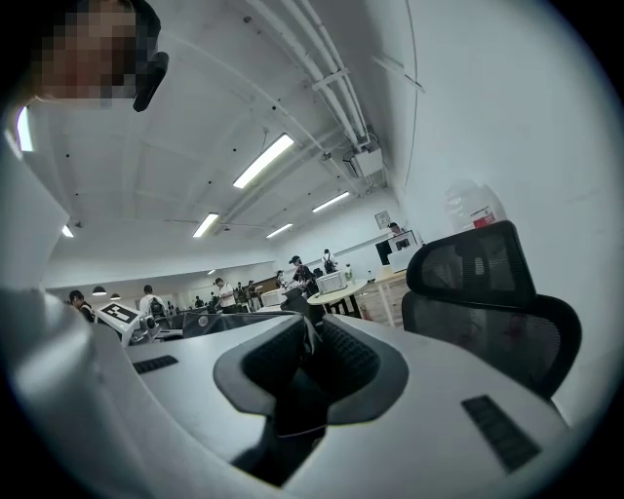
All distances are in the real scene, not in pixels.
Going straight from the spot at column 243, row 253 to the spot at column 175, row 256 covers 8.6 ft.
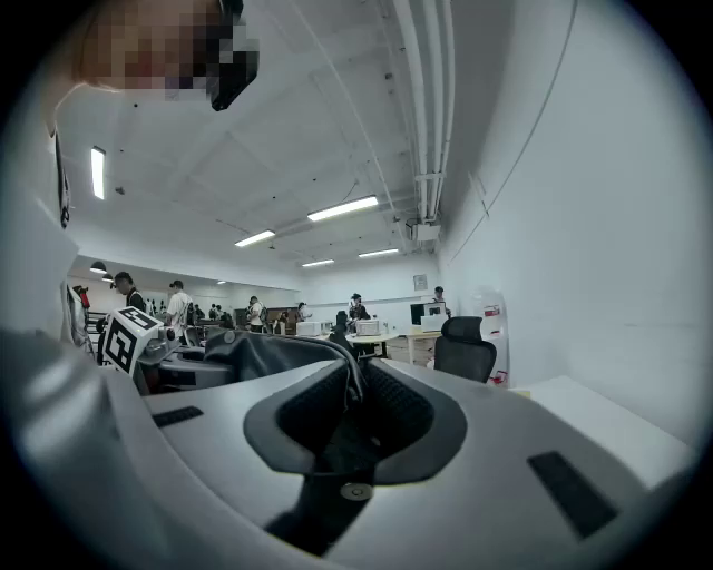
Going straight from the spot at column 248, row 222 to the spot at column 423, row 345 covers 21.9 ft.
